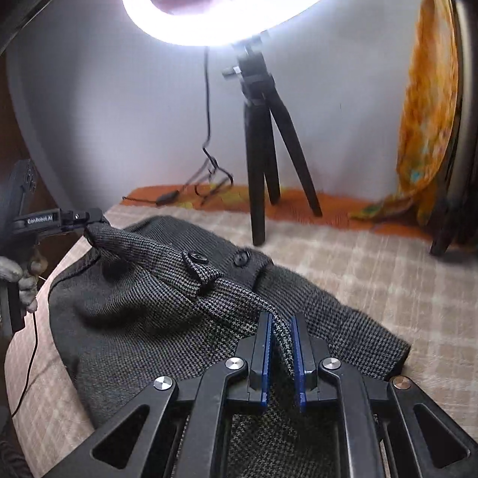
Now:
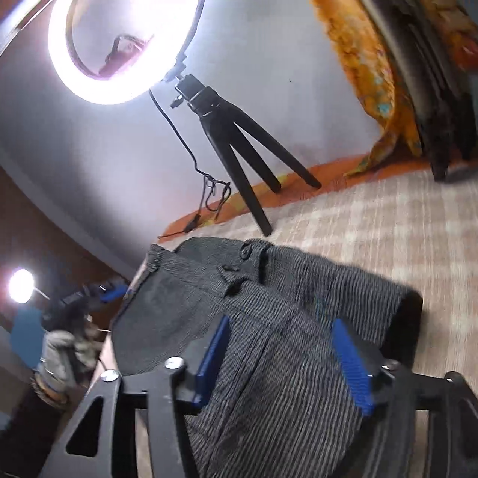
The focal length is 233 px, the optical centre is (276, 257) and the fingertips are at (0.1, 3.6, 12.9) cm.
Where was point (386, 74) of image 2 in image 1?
[436, 150]
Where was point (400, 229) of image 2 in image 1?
[395, 287]
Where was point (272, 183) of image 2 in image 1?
[273, 192]
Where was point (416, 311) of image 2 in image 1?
[401, 364]
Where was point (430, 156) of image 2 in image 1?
[438, 233]
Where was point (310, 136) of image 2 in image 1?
[329, 161]
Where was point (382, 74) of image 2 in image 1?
[433, 148]
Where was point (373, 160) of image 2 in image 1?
[382, 212]
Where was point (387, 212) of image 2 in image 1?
[385, 267]
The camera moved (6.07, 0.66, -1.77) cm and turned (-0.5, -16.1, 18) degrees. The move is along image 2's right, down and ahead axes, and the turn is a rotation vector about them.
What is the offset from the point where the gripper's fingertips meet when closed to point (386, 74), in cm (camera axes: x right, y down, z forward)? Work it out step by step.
Same point in image 1: (436, 150)
Lens distortion: too large to triangulate
Depth ~ 13.7 cm
Right of the camera ~ 9.5 cm
Down from the camera ~ -15.9 cm
From the fingertips = (right, down, depth) - fingertips = (9.5, -15.9, 13.7) - (0.1, 3.6, 12.9) = (9.4, -19.5, 0.8) cm
Between the fingers? no
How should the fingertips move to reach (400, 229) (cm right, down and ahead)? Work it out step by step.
Same point in image 1: (395, 287)
Lens distortion: significant, but it mostly cancels in the depth
With the camera's turn undone = (395, 287) rotated by (0.5, 16.1, -18) degrees = (498, 233)
Parallax in x = 498 - 400 = 98 px
Pixels from centre = 498 - 276 = 222 px
Depth = (focal length * move right - pixels from centre * move ahead) / parallax = (233 * 6.07 - 222 * (-1.77)) / 98 = (1414.31 - (-392.94)) / 98 = 1807.25 / 98 = 18.4 cm
Right of the camera ~ 11.0 cm
Down from the camera ~ -2.5 cm
From the fingertips = (right, down, depth) - fingertips = (11.0, -2.5, 18.4) - (0.1, 3.6, 12.9) = (10.9, -6.1, 5.5) cm
Between the fingers? no
